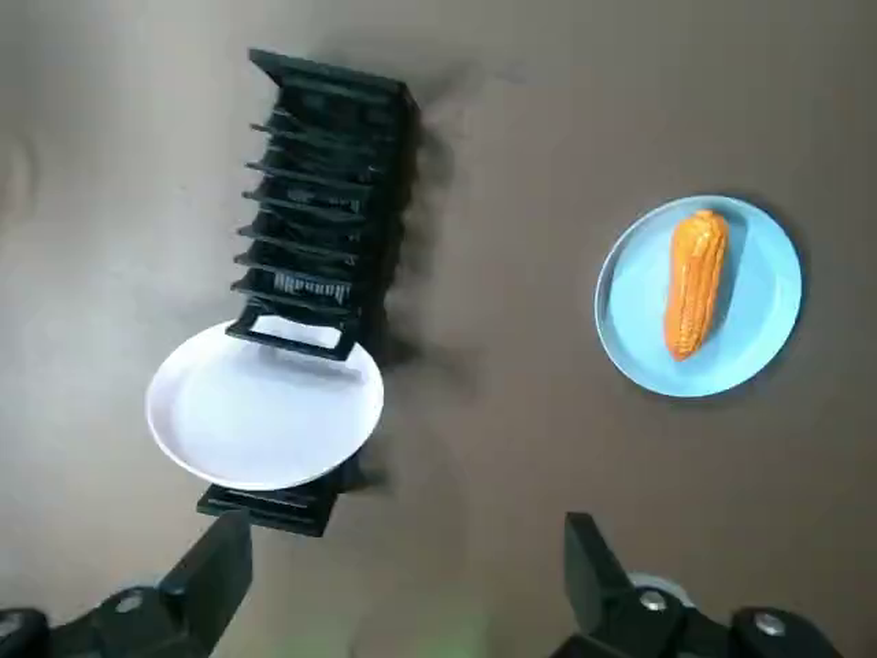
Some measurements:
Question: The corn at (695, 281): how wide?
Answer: Approx. 42 mm

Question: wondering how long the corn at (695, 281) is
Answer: Approx. 135 mm

